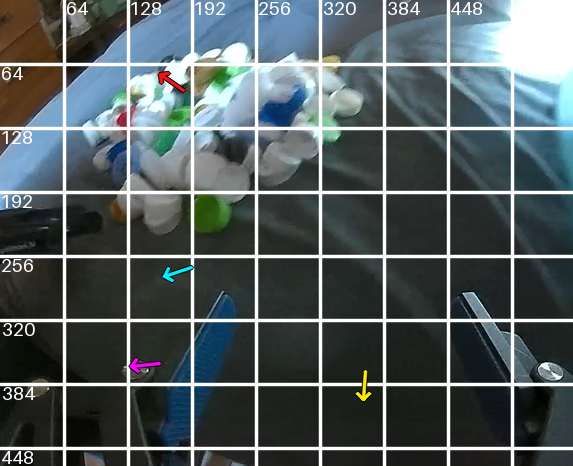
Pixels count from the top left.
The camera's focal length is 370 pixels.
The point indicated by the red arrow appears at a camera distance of 0.425 metres.
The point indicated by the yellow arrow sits 0.189 metres from the camera.
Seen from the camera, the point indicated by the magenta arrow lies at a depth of 0.081 metres.
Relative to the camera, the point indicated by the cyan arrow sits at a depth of 0.257 metres.
